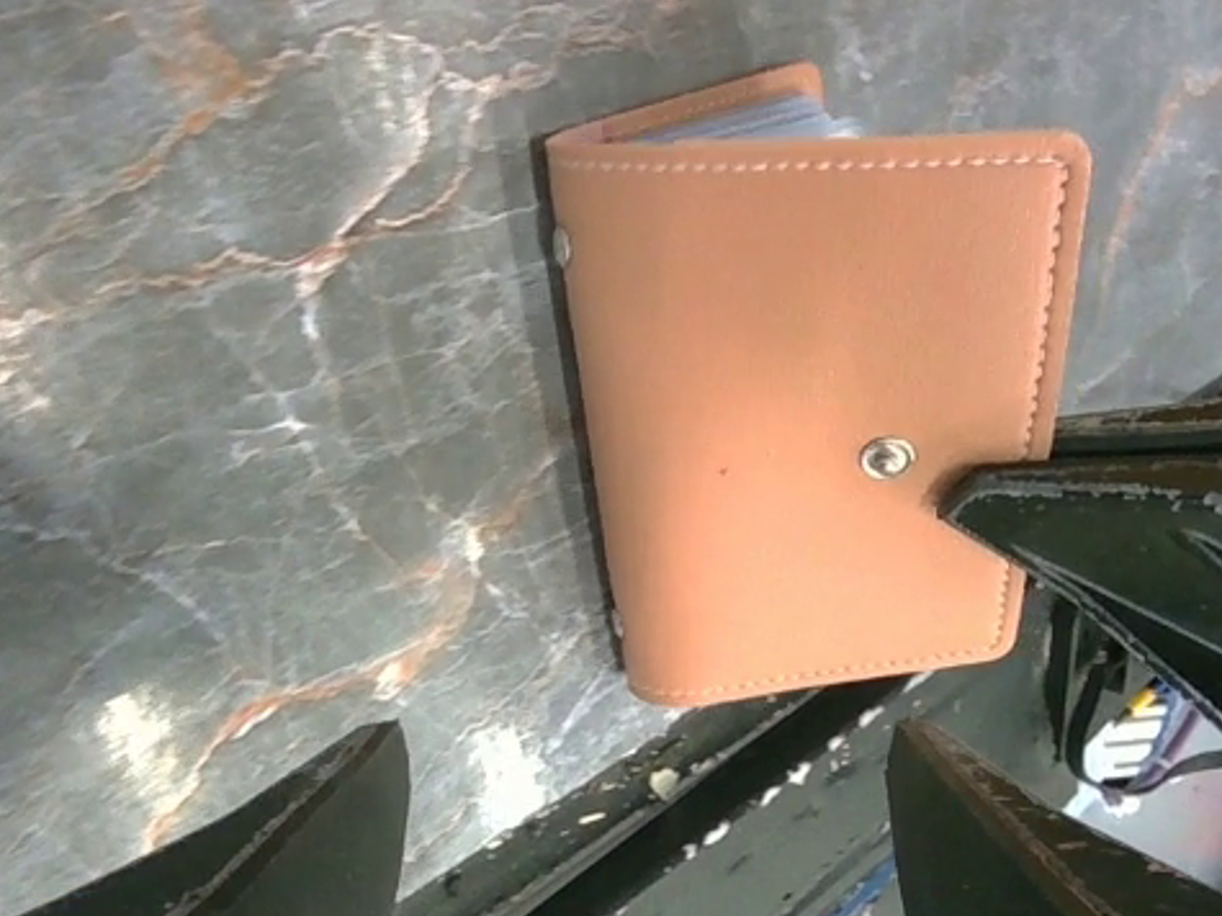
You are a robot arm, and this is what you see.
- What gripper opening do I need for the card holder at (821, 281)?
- Roughly 0.079 metres
